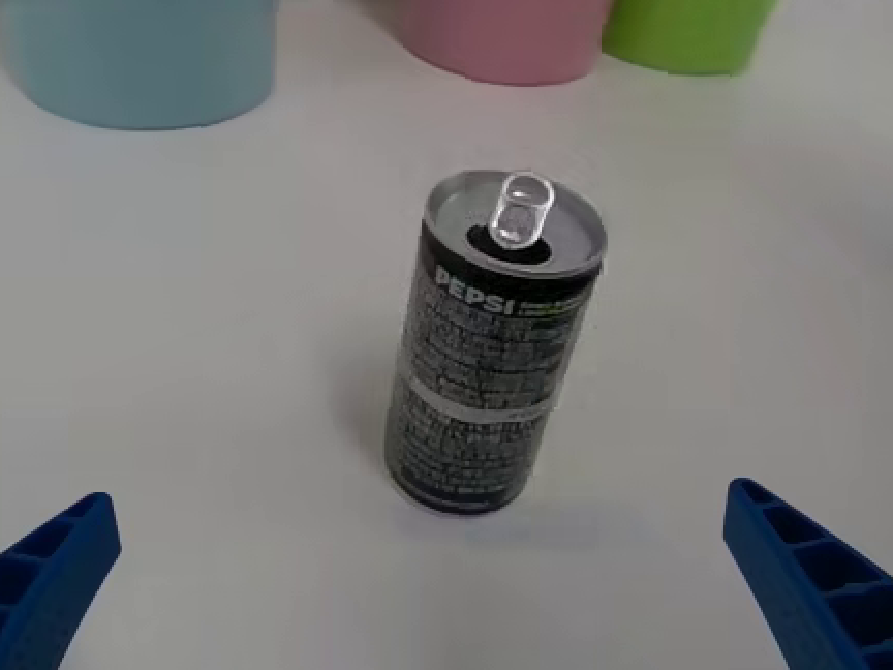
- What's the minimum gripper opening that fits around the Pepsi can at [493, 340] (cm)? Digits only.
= 5.0
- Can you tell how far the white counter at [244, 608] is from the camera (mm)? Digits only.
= 230
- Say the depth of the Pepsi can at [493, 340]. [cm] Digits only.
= 22.4
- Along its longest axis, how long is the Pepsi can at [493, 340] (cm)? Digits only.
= 11.2
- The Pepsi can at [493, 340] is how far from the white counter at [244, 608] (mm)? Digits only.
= 104
